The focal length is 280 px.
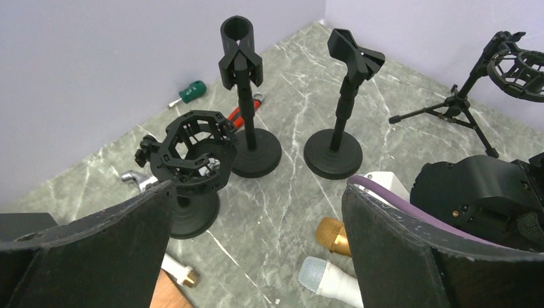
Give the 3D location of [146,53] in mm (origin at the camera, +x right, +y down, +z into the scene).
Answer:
(-237, -188, 524)

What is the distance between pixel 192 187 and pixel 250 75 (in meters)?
0.159

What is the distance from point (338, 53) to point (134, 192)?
41.4 cm

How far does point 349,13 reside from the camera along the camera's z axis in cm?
76.5

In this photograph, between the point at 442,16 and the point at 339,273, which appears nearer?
the point at 339,273

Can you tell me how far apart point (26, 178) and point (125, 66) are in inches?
10.52

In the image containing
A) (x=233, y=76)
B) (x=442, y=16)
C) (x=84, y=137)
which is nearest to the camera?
(x=233, y=76)

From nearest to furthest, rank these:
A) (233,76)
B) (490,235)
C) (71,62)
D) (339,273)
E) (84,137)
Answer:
(490,235) → (233,76) → (339,273) → (71,62) → (84,137)

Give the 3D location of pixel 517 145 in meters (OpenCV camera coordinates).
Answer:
(0.476, -0.017, 0.541)

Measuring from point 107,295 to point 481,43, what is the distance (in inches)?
29.16

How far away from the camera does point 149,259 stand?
115 mm

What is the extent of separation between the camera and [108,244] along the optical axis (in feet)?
0.280

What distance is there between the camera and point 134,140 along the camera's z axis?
57.3 centimetres

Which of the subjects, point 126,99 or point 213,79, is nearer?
point 126,99

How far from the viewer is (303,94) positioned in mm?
638

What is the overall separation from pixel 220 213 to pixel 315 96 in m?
0.334

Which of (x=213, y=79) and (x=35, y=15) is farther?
(x=213, y=79)

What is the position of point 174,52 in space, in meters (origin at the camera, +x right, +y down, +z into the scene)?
(-0.196, -0.205, 0.564)

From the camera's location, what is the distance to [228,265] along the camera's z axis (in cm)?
42.6

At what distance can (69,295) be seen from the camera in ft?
0.225

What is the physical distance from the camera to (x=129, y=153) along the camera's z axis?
55.6 centimetres

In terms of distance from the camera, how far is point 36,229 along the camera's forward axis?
402 millimetres

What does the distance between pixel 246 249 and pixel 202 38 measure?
43.5 centimetres
